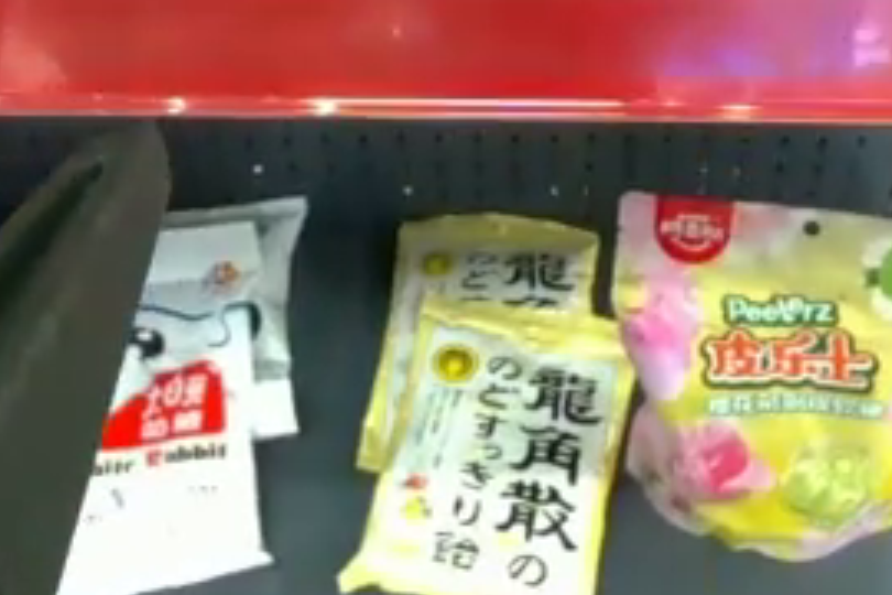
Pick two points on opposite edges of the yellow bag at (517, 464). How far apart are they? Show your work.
Physical size ≈ 11.8 cm
Opposite edges: (401, 440), (608, 484)
Apparent size = √((608 − 401)² + (484 − 440)²) = 212 px
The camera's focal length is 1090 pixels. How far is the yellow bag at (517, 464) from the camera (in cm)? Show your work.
Depth = focal length × physical size ÷ apparent size = 1090 × 11.8 ÷ 212 = 60.7 cm
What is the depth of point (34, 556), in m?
0.092
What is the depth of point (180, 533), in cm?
58.9
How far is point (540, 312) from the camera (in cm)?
68.0
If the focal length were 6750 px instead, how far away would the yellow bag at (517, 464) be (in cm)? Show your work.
Depth = focal length × physical size ÷ apparent size = 6750 × 11.8 ÷ 212 = 375.7 cm
